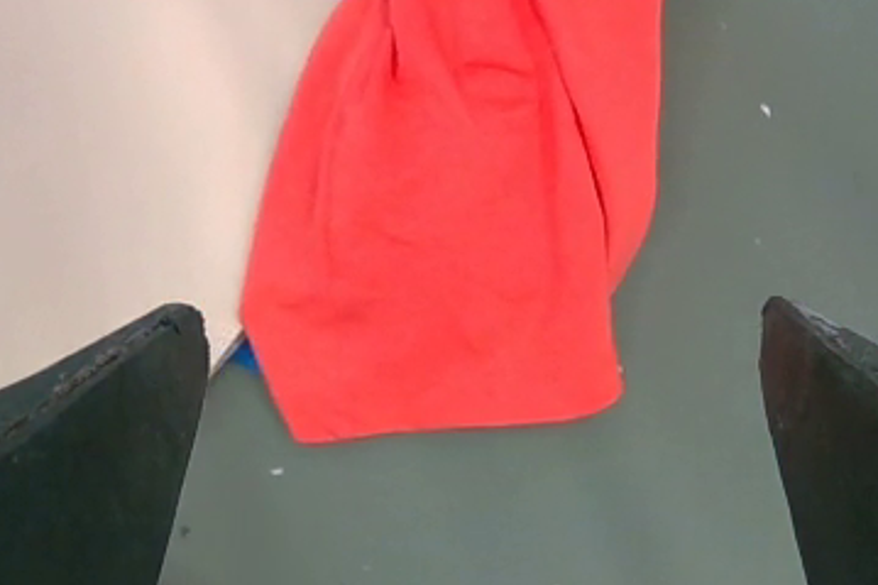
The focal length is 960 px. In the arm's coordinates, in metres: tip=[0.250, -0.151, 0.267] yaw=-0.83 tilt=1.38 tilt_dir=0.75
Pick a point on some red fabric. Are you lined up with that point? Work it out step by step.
Red fabric: at (463, 187)
Where the gripper would land if lowered straight down: (500, 566)
Offset right in the image ≈ -0.012 m
Offset up in the image ≈ 0.122 m
Image right, in the arm's axes = (cos(yaw), sin(yaw)) = (cos(-0.83), sin(-0.83)) = (0.675, -0.738)
Image up, in the arm's axes = (-sin(yaw), cos(yaw)) = (0.738, 0.675)
Move = offset right · image right + offset up · image up = -0.012 · (0.675, -0.738) + 0.122 · (0.738, 0.675) = (0.082, 0.091) m
Goal = tip + move = (0.250, -0.151) + (0.082, 0.091) = (0.332, -0.060) m
Length of the move = √(0.082² + 0.091²) = 0.122 m
Lined up (within 0.02 m)? 0.122 ≥ 0.02, so no
